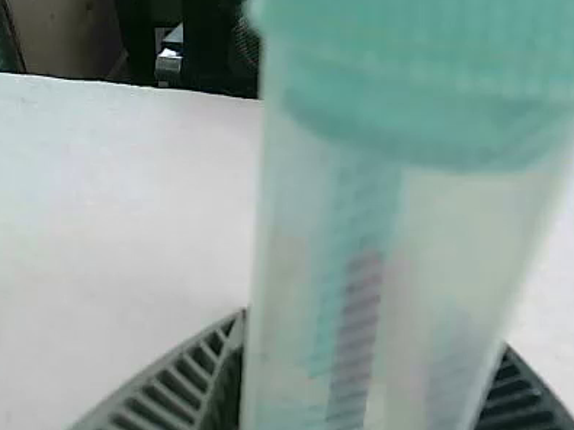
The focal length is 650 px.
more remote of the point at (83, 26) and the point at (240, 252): the point at (83, 26)
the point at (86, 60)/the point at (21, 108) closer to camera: the point at (21, 108)
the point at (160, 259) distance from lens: 32.9 cm
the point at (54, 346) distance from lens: 28.1 cm
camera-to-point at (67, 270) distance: 31.7 cm
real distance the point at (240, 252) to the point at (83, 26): 100.3 cm
